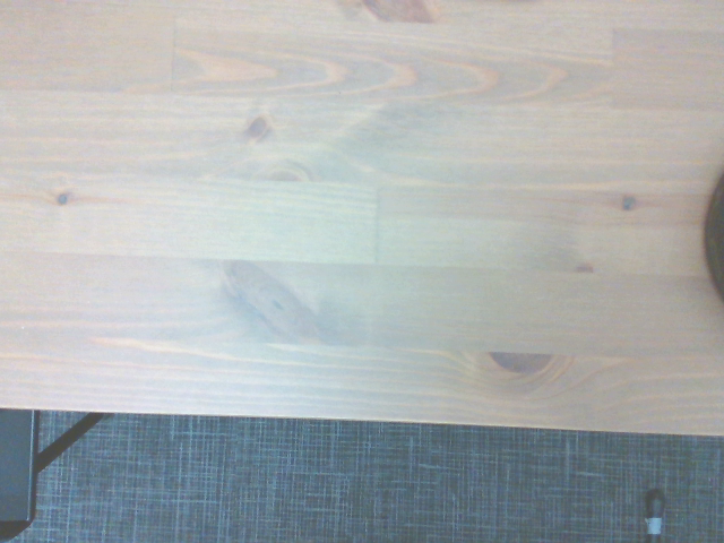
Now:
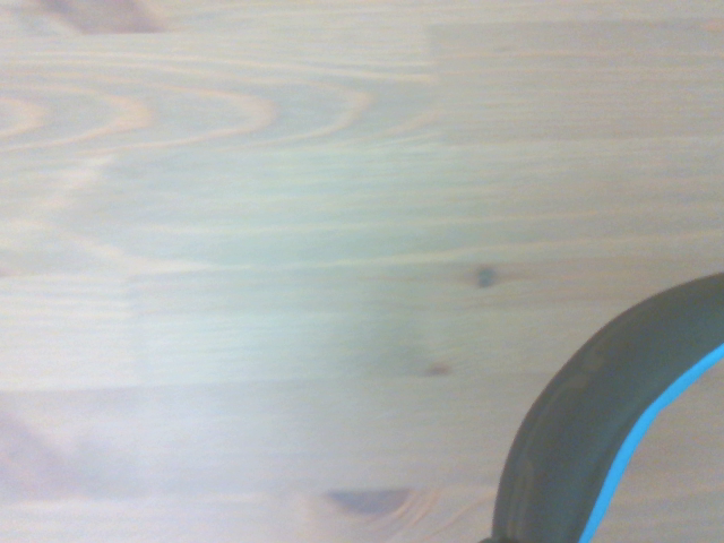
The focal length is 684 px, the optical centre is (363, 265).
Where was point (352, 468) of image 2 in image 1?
[515, 337]
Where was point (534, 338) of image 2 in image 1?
[659, 252]
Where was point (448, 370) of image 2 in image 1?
[593, 270]
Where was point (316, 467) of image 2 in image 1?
[489, 333]
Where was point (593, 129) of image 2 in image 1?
[715, 102]
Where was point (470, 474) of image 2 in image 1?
[602, 349]
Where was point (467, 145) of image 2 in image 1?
[622, 106]
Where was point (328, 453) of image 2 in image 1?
[499, 323]
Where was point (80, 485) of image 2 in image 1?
[320, 330]
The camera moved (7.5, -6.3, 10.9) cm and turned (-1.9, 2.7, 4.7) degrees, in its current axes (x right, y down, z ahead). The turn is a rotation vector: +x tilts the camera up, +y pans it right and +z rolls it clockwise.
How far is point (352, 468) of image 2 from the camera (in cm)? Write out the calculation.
In image 1: (515, 337)
Lens distortion: small
Corrected for the turn = (515, 337) rotated by (1.9, -2.7, -4.7) degrees = (486, 302)
Parallax in y = 302 − 468 = -166 px
Pixels from centre = 302 − 265 = 37 px
Depth = (focal length × move down − pixels from centre × move ahead) ÷ parallax = (684 × (-6.3) − 37 × 10.9) ÷ (-166) = (-4309.2 − 403.3) ÷ (-166) = -4712.5 ÷ (-166) = 28.4 cm
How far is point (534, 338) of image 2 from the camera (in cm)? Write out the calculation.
In image 1: (659, 252)
Lens distortion: small
Corrected for the turn = (659, 252) rotated by (1.9, -2.7, -4.7) degrees = (619, 207)
Parallax in y = 207 − 338 = -131 px
Pixels from centre = 207 − 265 = -58 px
Depth = (focal length × move down − pixels from centre × move ahead) ÷ parallax = (684 × (-6.3) − (-58) × 10.9) ÷ (-131) = (-4309.2 − (-632.2)) ÷ (-131) = -3677 ÷ (-131) = 28.1 cm
